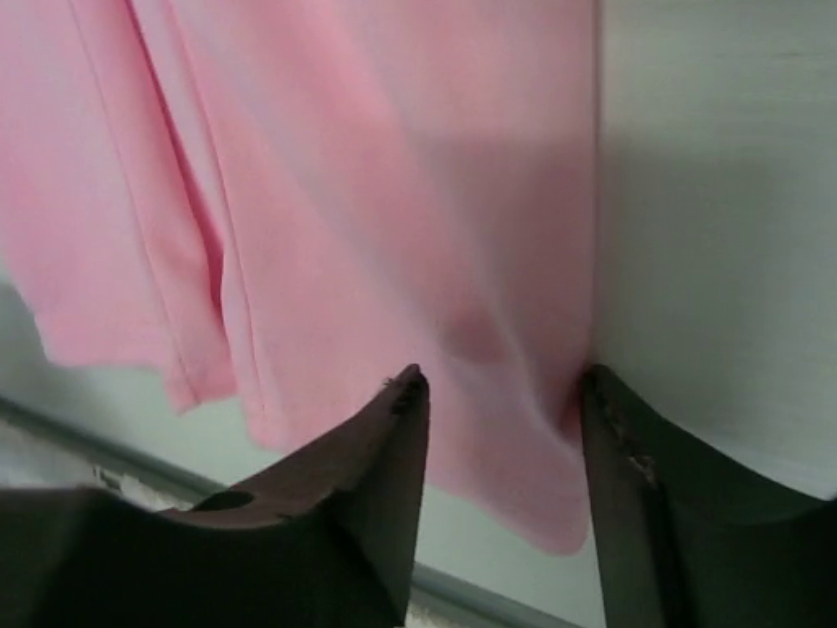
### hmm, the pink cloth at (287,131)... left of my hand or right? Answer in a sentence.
Measured against the claw, the pink cloth at (287,131) lies left.

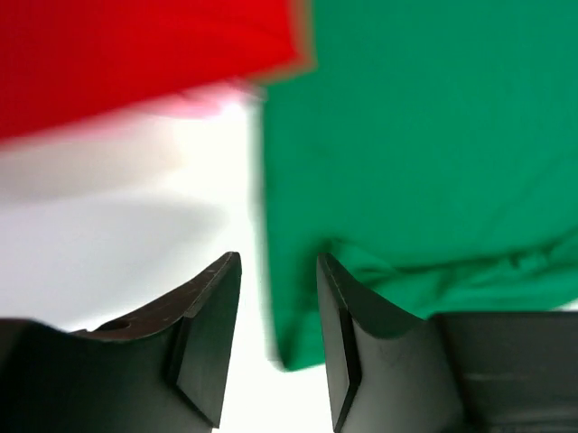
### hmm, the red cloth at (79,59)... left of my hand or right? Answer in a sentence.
Measured against the claw, the red cloth at (79,59) lies left.

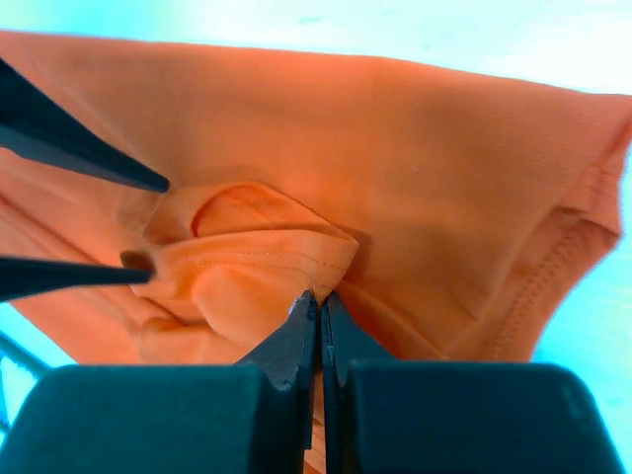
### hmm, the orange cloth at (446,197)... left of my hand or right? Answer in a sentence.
Measured against the claw, the orange cloth at (446,197) lies right.

